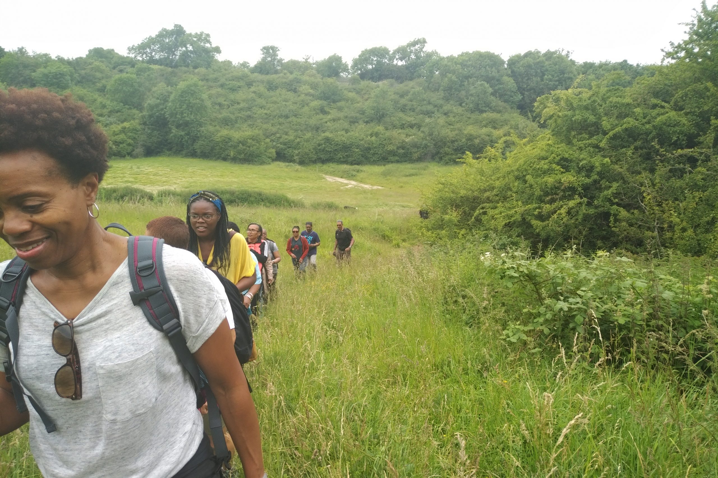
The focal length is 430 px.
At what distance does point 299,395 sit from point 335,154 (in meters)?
73.9

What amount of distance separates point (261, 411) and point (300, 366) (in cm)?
67

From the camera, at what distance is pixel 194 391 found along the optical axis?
1.45 metres

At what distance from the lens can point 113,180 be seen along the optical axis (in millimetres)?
41219

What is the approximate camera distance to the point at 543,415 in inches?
89.7

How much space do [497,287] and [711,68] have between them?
339 inches

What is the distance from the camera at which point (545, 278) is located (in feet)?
13.4

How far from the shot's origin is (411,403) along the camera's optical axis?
2.96 m

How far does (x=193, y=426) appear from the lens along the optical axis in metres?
1.44

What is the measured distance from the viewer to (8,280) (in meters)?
1.25

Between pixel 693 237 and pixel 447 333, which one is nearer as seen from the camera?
pixel 447 333

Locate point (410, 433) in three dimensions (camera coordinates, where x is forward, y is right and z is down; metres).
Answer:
(2.62, 0.32, 1.19)

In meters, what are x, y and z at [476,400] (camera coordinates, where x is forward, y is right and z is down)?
(2.98, 0.82, 1.13)

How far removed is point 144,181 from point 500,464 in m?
45.8

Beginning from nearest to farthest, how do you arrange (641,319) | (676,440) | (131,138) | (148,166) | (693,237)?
(676,440)
(641,319)
(693,237)
(148,166)
(131,138)

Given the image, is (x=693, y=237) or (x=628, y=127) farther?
(x=628, y=127)

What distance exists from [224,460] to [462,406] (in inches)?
74.0

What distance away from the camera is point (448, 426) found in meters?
2.68

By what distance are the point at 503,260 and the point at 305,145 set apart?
245 feet

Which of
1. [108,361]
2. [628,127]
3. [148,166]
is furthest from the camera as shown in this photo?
[148,166]

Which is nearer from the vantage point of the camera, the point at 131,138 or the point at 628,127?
the point at 628,127

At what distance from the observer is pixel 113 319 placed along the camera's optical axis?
48.3 inches

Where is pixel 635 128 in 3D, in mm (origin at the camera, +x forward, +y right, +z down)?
(9586, 6210, -2471)
